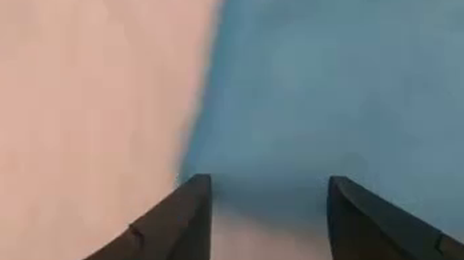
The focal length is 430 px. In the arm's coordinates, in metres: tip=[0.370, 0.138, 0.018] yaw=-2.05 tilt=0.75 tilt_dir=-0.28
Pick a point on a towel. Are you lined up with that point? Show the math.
Towel: pixel (418, 48)
Where the gripper would land if lowered straight down: (281, 207)
Offset right in the picture ≈ 0.048 m
Offset up in the picture ≈ 0.050 m
Picture right, in the arm's axes = (cos(yaw), sin(yaw)) = (cos(-2.05), sin(-2.05)) = (-0.461, -0.887)
Picture up, in the arm's axes = (-sin(yaw), cos(yaw)) = (0.887, -0.461)
Move = offset right × picture right + offset up × picture up = 0.048 × (-0.461, -0.887) + 0.050 × (0.887, -0.461) = (0.022, -0.066) m
New position = tip + move = (0.370, 0.138) + (0.022, -0.066) = (0.392, 0.072) m
Distance to move = √(0.022² + (-0.066)²) = 0.070 m
Lined up (within 0.02 m)? 0.070 ≥ 0.02, so no
